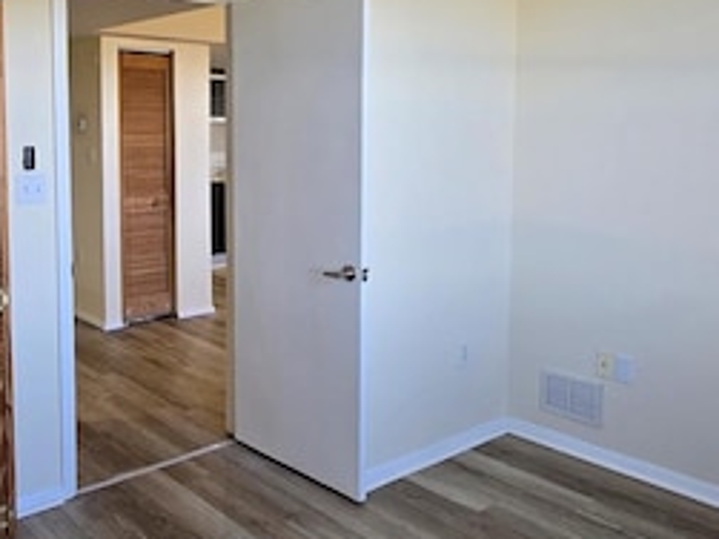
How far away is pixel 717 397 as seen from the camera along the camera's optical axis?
3.32 meters

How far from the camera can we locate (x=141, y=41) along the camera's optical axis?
547 centimetres

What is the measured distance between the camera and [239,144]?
3554 mm

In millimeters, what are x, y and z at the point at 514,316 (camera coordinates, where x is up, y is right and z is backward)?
(-211, 741, -3935)

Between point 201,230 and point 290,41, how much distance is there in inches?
124

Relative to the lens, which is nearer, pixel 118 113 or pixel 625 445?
pixel 625 445

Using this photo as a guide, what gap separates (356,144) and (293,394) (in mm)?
1159

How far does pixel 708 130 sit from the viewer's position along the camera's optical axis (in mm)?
3169

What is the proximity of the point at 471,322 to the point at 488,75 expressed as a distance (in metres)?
1.15

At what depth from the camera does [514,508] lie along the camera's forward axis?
3.30 meters

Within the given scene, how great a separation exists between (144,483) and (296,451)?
0.66 m

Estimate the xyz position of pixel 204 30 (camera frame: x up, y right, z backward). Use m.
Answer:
(1.73, -1.12, -5.43)

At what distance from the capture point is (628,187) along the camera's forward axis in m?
3.44

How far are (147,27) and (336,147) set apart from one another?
2772mm

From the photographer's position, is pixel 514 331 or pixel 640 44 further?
pixel 514 331

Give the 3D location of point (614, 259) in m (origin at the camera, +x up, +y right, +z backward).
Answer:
(0.06, 1.10, -3.53)

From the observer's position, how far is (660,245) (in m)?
3.38

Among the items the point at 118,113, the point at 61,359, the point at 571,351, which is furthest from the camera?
the point at 118,113

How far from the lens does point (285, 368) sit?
11.5ft

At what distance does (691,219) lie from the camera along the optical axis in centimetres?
327

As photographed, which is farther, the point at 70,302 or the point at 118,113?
the point at 118,113

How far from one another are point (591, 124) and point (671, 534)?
5.48 feet

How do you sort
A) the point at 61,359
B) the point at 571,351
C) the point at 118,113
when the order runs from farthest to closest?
the point at 118,113 > the point at 571,351 > the point at 61,359
